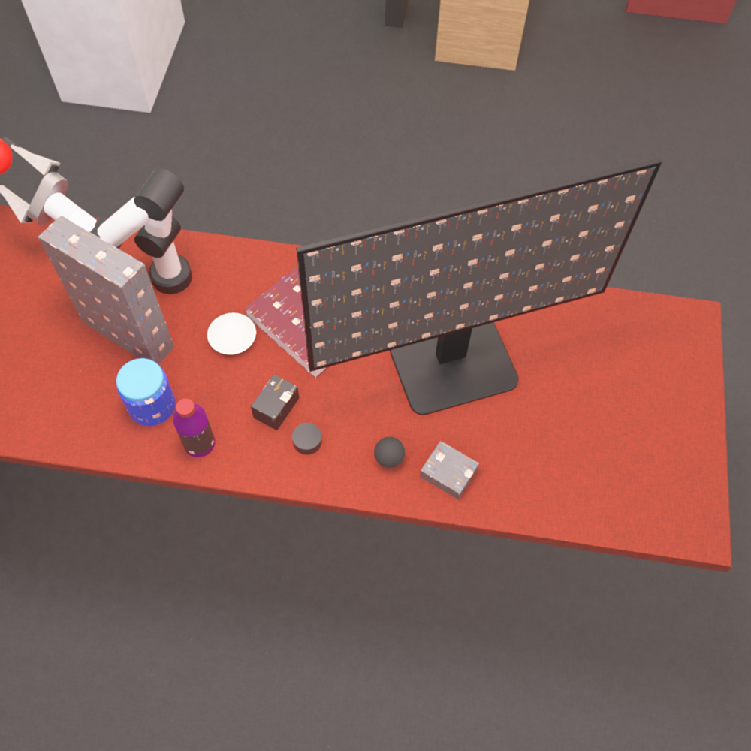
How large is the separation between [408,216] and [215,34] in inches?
43.23

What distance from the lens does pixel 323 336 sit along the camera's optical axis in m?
1.44

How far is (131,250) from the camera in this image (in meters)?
1.81

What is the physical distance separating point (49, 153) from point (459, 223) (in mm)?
2121

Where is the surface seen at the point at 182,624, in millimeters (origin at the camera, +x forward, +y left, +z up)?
(2199, 489, -630)

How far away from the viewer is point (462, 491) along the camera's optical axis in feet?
5.14

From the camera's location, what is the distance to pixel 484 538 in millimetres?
2320

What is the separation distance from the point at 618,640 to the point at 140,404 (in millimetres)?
1370

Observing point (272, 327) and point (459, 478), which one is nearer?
point (459, 478)

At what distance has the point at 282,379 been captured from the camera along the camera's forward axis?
1.62m

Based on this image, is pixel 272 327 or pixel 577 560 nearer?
pixel 272 327

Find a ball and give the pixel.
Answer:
[389,452]

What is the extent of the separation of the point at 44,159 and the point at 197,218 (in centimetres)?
120.0

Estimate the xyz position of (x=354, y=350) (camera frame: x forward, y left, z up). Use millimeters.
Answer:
(1511, 37, 44)

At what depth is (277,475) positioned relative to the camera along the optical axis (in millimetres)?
1582

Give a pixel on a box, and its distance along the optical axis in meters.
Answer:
[108, 289], 1.484 meters

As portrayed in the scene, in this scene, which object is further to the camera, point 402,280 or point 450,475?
point 450,475

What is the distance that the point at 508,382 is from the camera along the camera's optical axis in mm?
1669

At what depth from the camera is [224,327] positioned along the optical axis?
172.4cm
